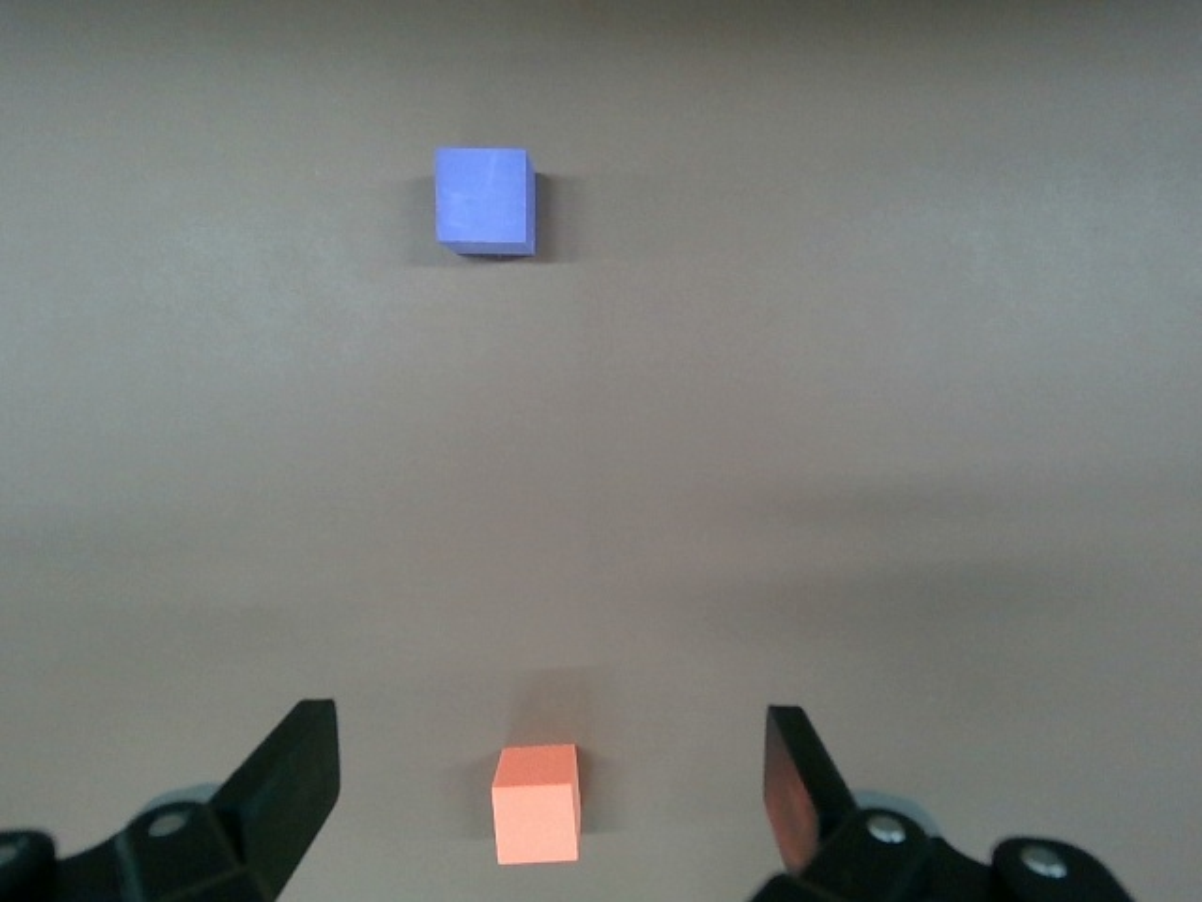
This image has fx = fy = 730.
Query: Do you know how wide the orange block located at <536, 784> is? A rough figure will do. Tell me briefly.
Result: Best guess: 65 mm.
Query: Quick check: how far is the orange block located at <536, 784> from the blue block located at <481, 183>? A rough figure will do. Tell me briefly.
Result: I get 431 mm.
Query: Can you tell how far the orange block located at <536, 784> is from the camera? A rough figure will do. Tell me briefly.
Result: 543 mm, roughly.
